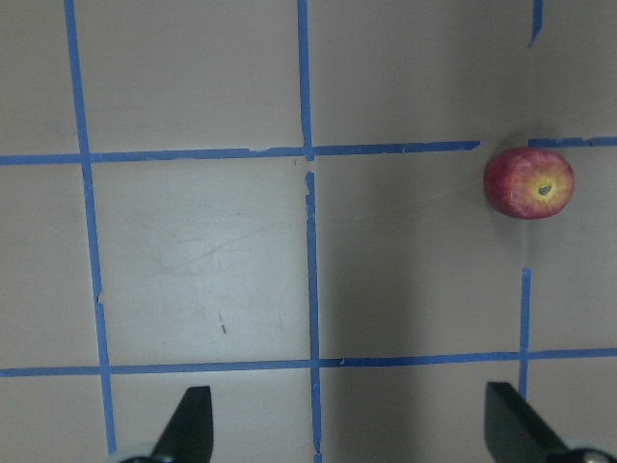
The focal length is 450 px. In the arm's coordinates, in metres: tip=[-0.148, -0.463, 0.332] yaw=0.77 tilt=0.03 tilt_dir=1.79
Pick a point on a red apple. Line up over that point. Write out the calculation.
Red apple: at (527, 180)
Spot straight below the gripper: (319, 258)
Error right in the image ≈ 0.197 m
Error up in the image ≈ 0.080 m
Image right, in the arm's axes = (cos(yaw), sin(yaw)) = (cos(0.77), sin(0.77)) = (0.718, 0.696)
Image up, in the arm's axes = (-sin(yaw), cos(yaw)) = (-0.696, 0.718)
Move = error right × image right + error up × image up = 0.197 × (0.718, 0.696) + 0.080 × (-0.696, 0.718) = (0.086, 0.195) m
Target = tip + move = (-0.148, -0.463) + (0.086, 0.195) = (-0.062, -0.268) m
Distance to move = √(0.086² + 0.195²) = 0.213 m
Lined up before moving (within 0.02 m)? 0.213 ≥ 0.02, so no
